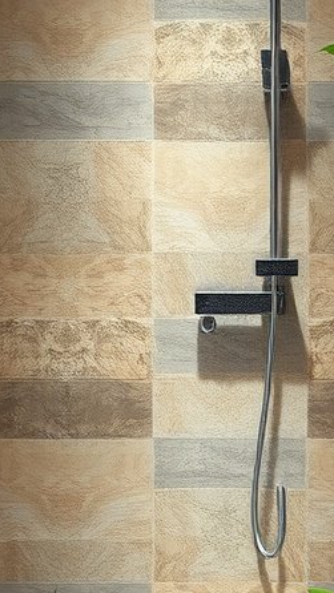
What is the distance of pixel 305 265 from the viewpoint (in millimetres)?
2843

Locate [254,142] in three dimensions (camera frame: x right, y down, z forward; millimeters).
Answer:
(214, -374, 2840)

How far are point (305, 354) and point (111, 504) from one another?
23.6 inches

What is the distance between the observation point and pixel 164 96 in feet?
9.32

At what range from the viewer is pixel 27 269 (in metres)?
2.88

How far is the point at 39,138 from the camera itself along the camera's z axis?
113 inches

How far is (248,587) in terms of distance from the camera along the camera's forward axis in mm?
2874

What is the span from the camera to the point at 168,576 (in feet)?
9.46

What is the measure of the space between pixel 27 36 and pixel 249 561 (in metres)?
1.39

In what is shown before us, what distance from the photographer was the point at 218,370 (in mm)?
2858

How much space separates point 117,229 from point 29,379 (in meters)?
0.42

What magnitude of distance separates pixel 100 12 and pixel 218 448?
110 centimetres

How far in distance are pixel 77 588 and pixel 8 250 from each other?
841 mm

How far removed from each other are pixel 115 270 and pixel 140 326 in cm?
15

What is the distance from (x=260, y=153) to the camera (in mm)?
2842

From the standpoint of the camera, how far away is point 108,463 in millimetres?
2883

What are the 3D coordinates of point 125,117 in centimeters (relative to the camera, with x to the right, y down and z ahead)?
(-10, -43, 285)

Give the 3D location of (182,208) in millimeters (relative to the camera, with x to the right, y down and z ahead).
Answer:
(39, -215, 2852)
